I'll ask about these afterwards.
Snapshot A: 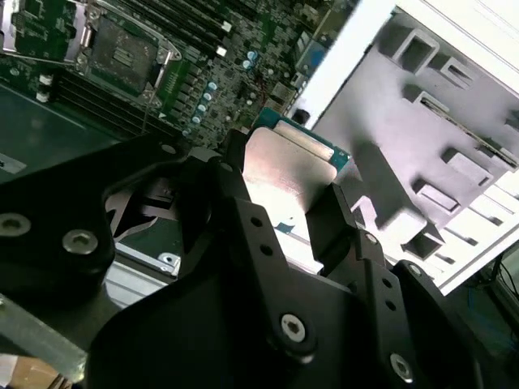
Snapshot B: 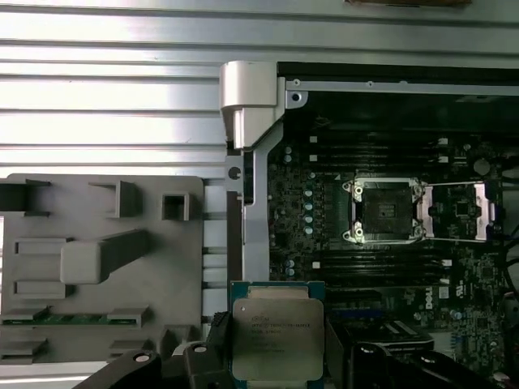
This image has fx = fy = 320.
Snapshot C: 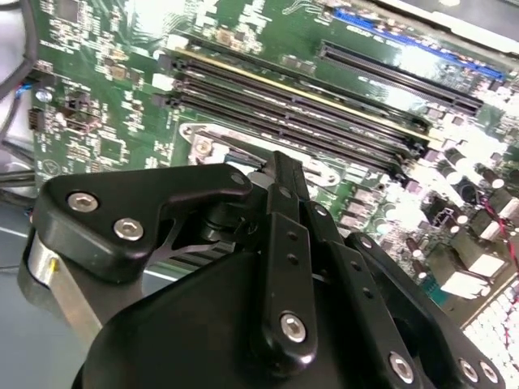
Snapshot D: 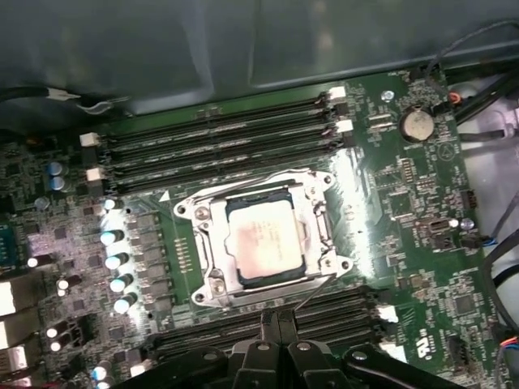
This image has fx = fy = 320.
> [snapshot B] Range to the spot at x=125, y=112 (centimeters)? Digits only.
36.7
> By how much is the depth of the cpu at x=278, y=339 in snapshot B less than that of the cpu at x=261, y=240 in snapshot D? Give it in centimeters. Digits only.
4.8
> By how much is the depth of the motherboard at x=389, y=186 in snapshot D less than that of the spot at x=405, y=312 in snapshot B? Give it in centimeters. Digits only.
15.2
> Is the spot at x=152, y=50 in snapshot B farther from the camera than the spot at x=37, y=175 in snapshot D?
yes
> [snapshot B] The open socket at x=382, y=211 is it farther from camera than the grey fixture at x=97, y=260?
yes
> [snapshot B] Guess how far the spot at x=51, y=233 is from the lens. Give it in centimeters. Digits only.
35.4
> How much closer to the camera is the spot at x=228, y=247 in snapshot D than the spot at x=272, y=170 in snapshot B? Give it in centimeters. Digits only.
16.1
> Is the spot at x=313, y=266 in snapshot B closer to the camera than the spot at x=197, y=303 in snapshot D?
no
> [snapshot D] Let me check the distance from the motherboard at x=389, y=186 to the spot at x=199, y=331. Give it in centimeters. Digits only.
15.4
